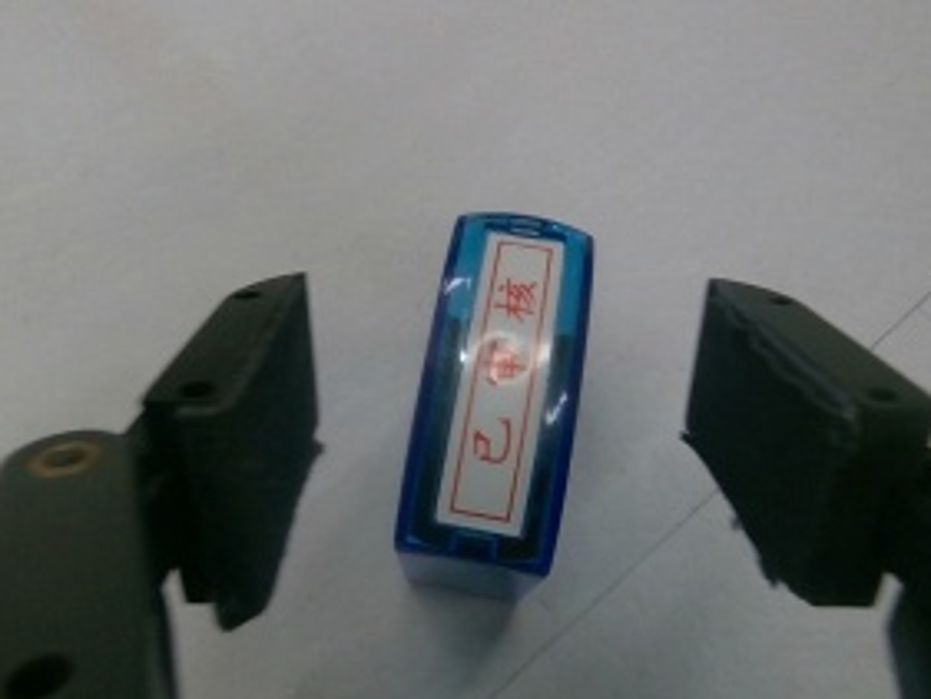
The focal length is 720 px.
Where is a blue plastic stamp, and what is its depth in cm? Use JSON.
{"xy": [498, 392], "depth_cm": 11.0}
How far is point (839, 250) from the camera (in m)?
0.155
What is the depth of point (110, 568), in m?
0.062
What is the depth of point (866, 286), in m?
0.152
